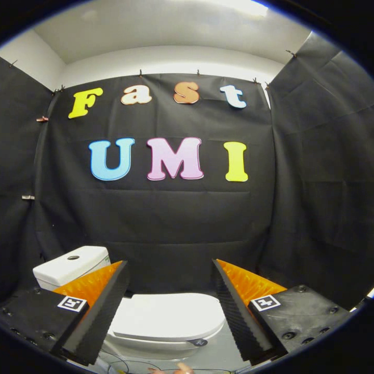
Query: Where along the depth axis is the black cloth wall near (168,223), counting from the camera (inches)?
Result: Estimated at 38.3in.
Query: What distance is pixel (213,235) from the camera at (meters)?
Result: It's about 0.993m away.
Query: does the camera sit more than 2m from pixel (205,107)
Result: No.
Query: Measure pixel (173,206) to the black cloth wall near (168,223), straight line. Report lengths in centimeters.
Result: approx 12.0cm
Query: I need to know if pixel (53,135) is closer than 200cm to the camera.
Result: Yes.
